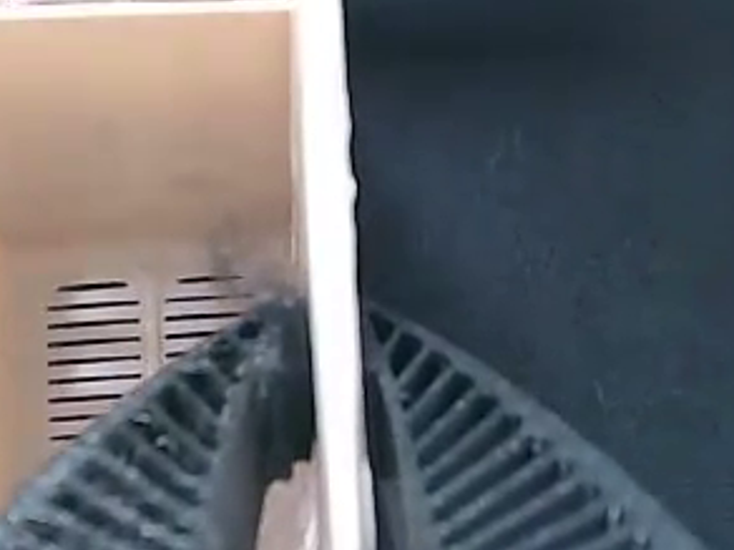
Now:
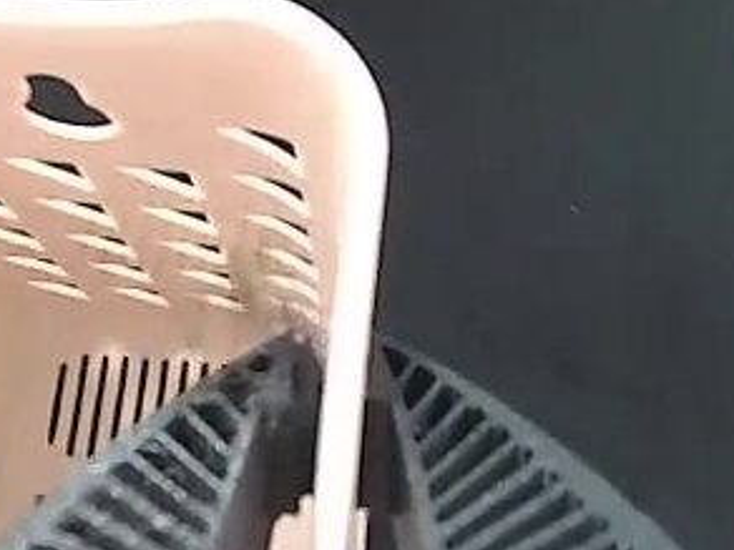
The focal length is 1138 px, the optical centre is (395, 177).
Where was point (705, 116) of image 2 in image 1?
out of view
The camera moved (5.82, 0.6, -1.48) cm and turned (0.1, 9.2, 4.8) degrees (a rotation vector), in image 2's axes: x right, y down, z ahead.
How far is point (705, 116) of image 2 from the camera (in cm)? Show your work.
Match in image 1: out of view, so can't triangulate
Depth by eye ≈ 30.5 cm
